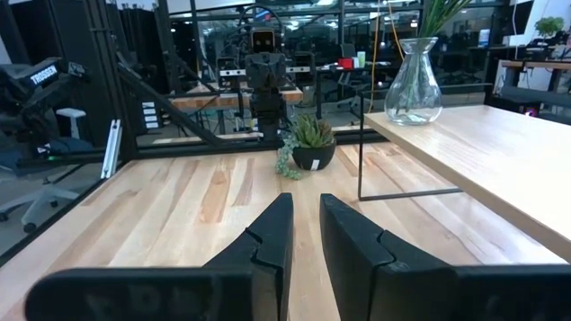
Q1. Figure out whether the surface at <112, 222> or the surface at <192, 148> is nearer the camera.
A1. the surface at <112, 222>

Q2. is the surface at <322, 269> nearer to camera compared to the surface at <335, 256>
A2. nope

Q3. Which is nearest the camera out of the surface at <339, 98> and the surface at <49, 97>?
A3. the surface at <49, 97>

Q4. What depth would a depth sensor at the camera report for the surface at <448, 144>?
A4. roughly 29.7 cm

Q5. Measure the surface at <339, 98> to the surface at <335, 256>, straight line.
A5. roughly 456.1 cm

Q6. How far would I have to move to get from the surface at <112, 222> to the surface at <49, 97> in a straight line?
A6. roughly 50.0 cm

